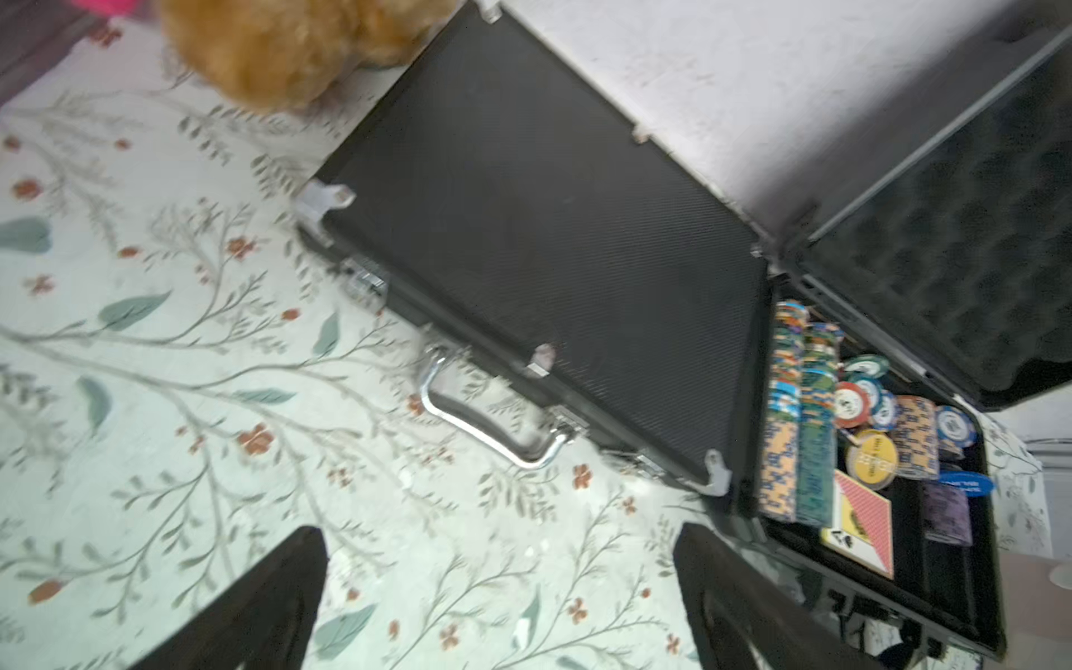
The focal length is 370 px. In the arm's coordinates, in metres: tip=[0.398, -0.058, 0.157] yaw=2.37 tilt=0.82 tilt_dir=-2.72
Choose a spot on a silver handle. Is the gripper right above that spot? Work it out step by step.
Silver handle: pixel (530, 456)
Where the gripper would land: (421, 487)
Gap right in the picture ≈ 0.072 m
Gap up in the picture ≈ 0.015 m
Picture right, in the arm's axes = (cos(yaw), sin(yaw)) = (cos(2.37), sin(2.37)) = (-0.717, 0.697)
Picture up, in the arm's axes = (-sin(yaw), cos(yaw)) = (-0.697, -0.717)
Move = gap right × picture right + gap up × picture up = 0.072 × (-0.717, 0.697) + 0.015 × (-0.697, -0.717) = (-0.062, 0.039) m
Target = tip + move = (0.398, -0.058) + (-0.062, 0.039) = (0.336, -0.019) m
Distance to move = √((-0.062)² + 0.039²) = 0.073 m
Lined up (within 0.02 m)? 0.073 ≥ 0.02, so no
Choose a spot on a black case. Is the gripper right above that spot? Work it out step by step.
Black case: pixel (534, 229)
Where the gripper would land: (421, 487)
Gap right in the picture ≈ 0.049 m
Gap up in the picture ≈ 0.140 m
Picture right, in the arm's axes = (cos(yaw), sin(yaw)) = (cos(2.37), sin(2.37)) = (-0.717, 0.697)
Picture up, in the arm's axes = (-sin(yaw), cos(yaw)) = (-0.697, -0.717)
Move = gap right × picture right + gap up × picture up = 0.049 × (-0.717, 0.697) + 0.140 × (-0.697, -0.717) = (-0.133, -0.066) m
Target = tip + move = (0.398, -0.058) + (-0.133, -0.066) = (0.265, -0.124) m
Distance to move = √((-0.133)² + (-0.066)²) = 0.148 m
Lined up (within 0.02 m)? 0.148 ≥ 0.02, so no
